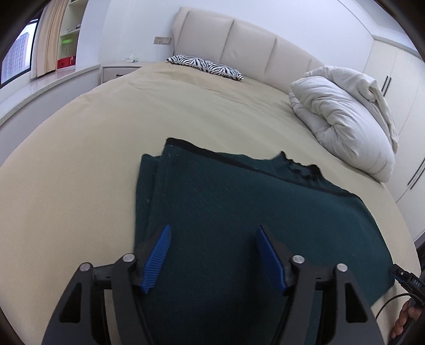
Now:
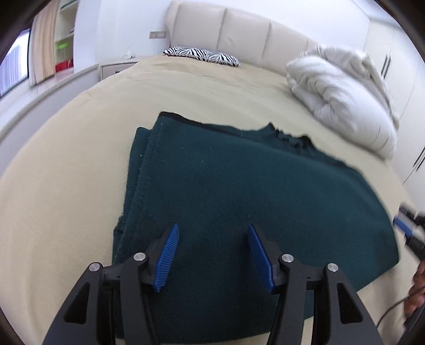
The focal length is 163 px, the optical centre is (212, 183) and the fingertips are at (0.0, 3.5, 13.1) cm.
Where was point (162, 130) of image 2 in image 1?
[171, 164]
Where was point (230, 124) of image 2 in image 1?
[242, 151]
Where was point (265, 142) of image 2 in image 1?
[278, 174]
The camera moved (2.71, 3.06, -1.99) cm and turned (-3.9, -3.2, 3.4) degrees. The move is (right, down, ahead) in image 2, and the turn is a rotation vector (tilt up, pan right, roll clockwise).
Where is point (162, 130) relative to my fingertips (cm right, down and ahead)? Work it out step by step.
In image 1: (171, 164)
Lens distortion: too large to triangulate
Depth: about 19.2 cm
Right of the camera: about -6.4 cm
Down from the camera: about -6.7 cm
From the fingertips = (right, down, depth) - fingertips = (-6.4, -6.7, 19.2) - (0.0, 3.5, 13.1) = (-6.4, -10.2, 6.1) cm
Between the fingers? no
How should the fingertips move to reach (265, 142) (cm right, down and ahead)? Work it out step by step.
In image 1: (278, 174)
Lens distortion: small
Corrected for the turn = (278, 174) rotated by (3.9, 3.2, -3.4) degrees = (288, 158)
Parallax in x = 288 - 265 = 23 px
Pixels from centre = 288 - 212 = 76 px
Depth = (focal length * move right - pixels from centre * move ahead) / parallax = (163 * 2.71 - 76 * (-1.99)) / 23 = (441.73 - (-151.24)) / 23 = 592.97 / 23 = 25.8 cm
Right of the camera: about 8.8 cm
Down from the camera: about -6.9 cm
From the fingertips = (right, down, depth) - fingertips = (8.8, -6.9, 25.8) - (0.0, 3.5, 13.1) = (8.8, -10.4, 12.7) cm
Between the fingers? no
